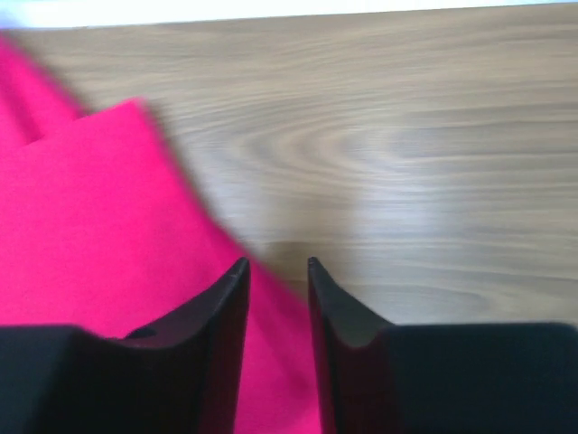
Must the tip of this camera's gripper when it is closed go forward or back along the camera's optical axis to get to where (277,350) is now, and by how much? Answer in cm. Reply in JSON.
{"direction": "forward", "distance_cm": 2.4}

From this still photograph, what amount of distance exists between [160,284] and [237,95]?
97mm

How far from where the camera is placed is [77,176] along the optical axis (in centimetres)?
16.3

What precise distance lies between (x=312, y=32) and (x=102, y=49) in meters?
0.101

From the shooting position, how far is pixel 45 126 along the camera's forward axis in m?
0.167

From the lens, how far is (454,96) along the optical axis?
0.518ft

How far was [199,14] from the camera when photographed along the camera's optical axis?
6.45 inches

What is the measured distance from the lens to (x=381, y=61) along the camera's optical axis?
15.9 centimetres

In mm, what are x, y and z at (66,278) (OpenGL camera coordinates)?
(-108, -28, -168)

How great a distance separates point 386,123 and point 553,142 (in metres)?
0.074

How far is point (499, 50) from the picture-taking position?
0.507ft

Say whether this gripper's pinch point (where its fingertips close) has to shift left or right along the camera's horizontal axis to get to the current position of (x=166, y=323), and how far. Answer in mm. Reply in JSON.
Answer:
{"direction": "left", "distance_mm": 23}

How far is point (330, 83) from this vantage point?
16.2 centimetres

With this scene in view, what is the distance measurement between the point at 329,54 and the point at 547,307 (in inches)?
6.06

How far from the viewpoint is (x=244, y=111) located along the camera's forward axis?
0.166 m

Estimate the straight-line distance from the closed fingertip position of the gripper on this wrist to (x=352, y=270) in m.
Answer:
0.040

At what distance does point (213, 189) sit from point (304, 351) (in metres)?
0.090

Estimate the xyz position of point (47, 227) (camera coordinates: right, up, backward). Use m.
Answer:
(-0.114, -0.004, -0.164)

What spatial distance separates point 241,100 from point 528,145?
5.19 inches

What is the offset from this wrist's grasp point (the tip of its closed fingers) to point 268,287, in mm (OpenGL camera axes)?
(-5, -14, -22)

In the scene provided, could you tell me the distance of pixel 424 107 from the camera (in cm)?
15.9

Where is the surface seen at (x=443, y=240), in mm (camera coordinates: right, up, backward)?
(71, -10, -164)
